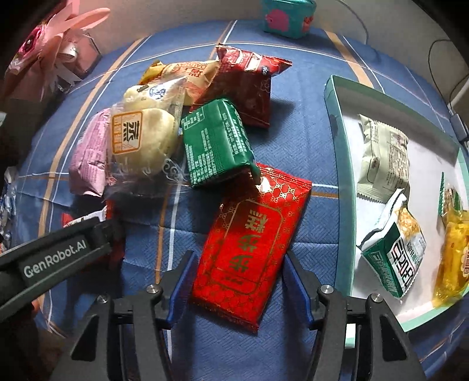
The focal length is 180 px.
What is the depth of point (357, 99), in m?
0.140
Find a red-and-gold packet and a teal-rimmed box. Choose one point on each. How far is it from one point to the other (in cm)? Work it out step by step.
Red-and-gold packet: pixel (251, 232), depth ≈ 10.9 cm
Teal-rimmed box: pixel (362, 93), depth ≈ 13.1 cm
Gap across the image ≈ 18.8 cm
Depth gap = 13.1 - 10.9 = 2.2 cm
Distance = √(gap across the image² + depth gap²) = √(18.8² + 2.2²) = 18.9 cm
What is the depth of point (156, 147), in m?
0.105
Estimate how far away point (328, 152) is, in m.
0.135
